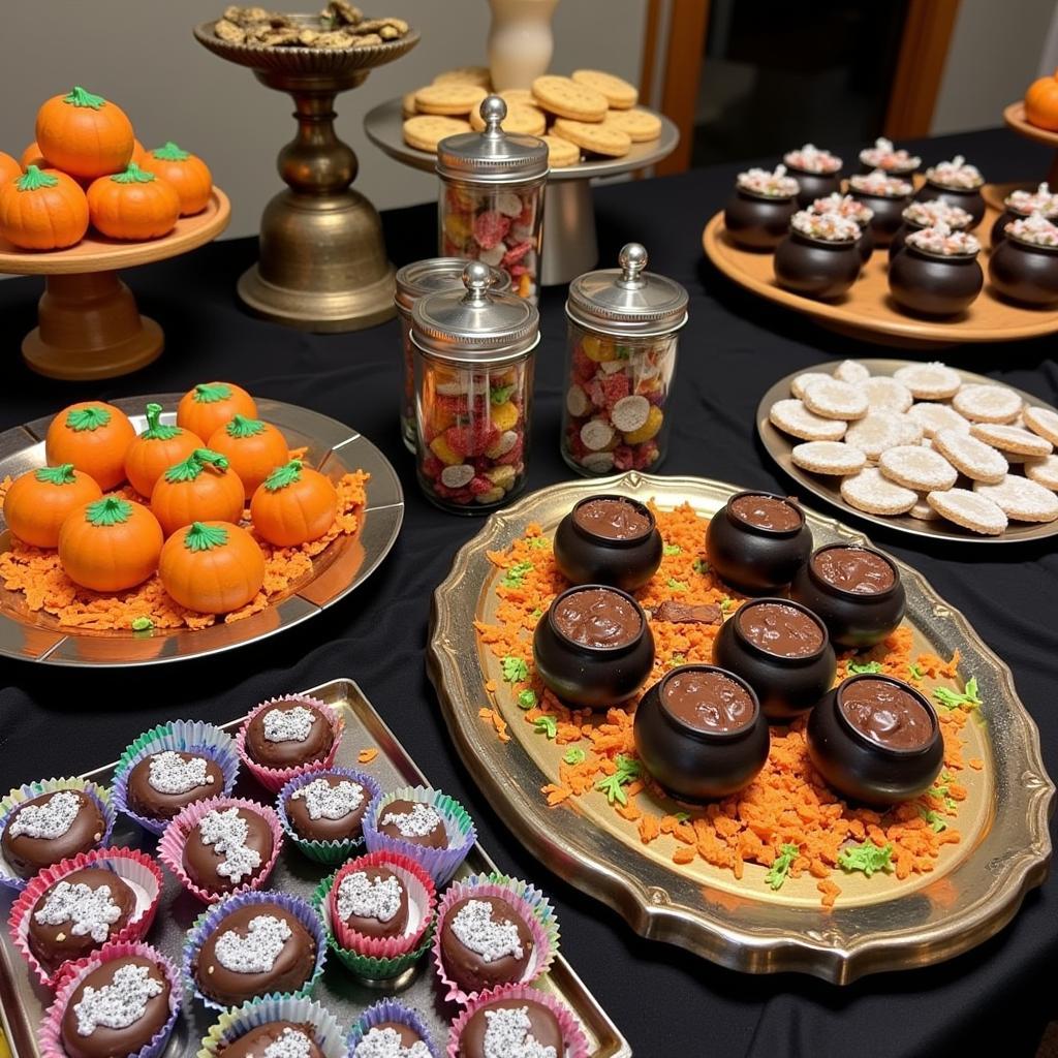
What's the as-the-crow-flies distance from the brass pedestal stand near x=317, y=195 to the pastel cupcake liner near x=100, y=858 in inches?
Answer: 24 inches
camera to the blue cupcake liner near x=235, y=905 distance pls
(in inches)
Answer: 28 inches
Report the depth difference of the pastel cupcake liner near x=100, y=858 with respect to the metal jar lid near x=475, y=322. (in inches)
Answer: -7 inches
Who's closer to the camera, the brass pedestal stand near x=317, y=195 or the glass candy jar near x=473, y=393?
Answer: the glass candy jar
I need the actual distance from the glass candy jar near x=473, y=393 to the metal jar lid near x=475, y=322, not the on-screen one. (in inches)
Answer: 2 inches
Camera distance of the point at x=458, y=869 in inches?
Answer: 29 inches
